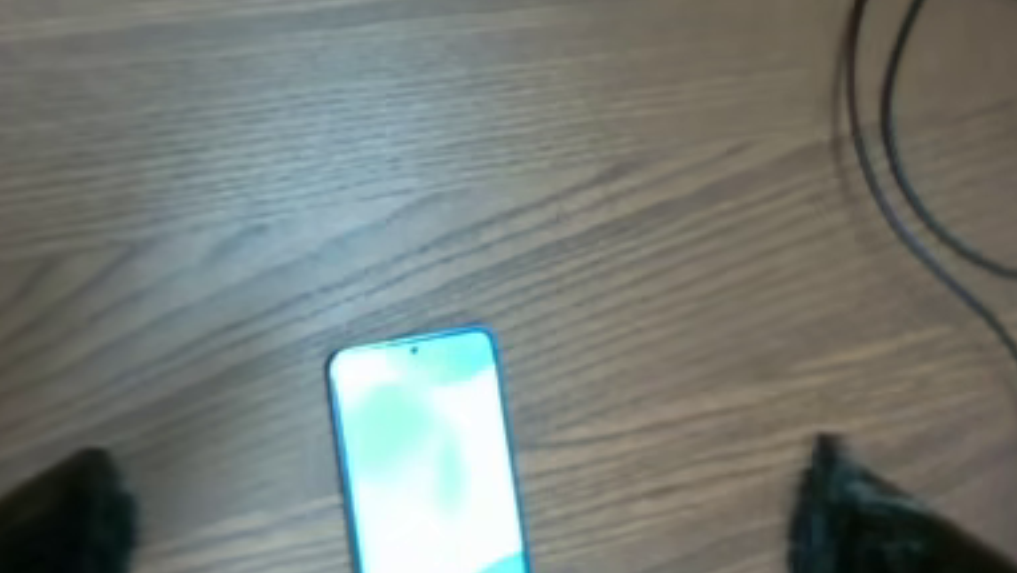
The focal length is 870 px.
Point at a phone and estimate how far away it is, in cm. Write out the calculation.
Position in the image: (413, 387)
Opposite edges: (350, 520), (516, 496)
Size in pixels = √((516 − 350)² + (520 − 496)²) = 168 px
True size ≈ 7.4 cm
Depth = focal length × true size ÷ size in pixels = 870 × 7.4 ÷ 168 = 38.3 cm
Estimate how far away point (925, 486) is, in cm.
46.8
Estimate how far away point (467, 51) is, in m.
0.41
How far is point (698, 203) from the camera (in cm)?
44.4
